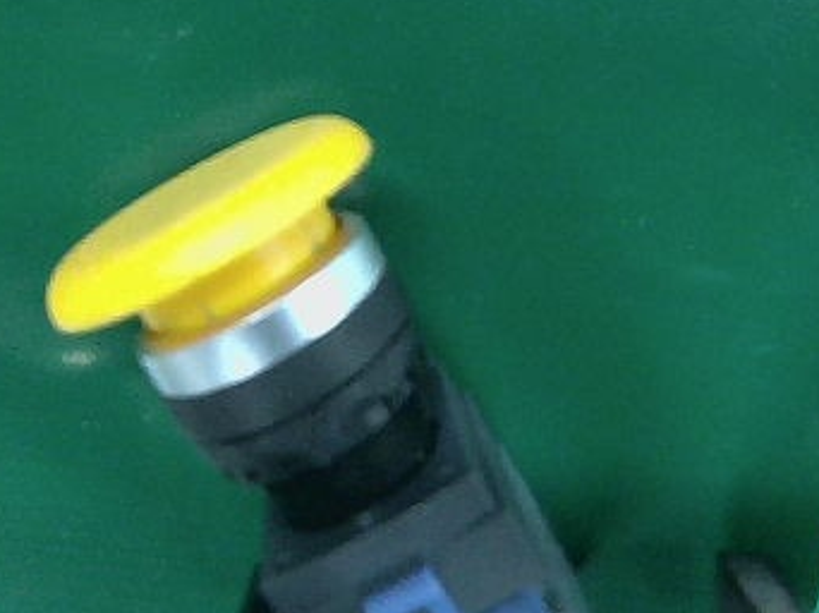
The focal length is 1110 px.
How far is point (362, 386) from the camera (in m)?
0.123
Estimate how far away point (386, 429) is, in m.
0.123
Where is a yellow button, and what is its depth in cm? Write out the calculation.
Pixel: (238, 226)
Opposite edges: (63, 329), (369, 156)
Size in pixels = √((369 - 63)² + (329 - 156)²) = 352 px
True size ≈ 4.1 cm
Distance = focal length · true size / size in pixels = 1110 · 4.1 / 352 = 12.9 cm
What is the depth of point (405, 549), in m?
0.120
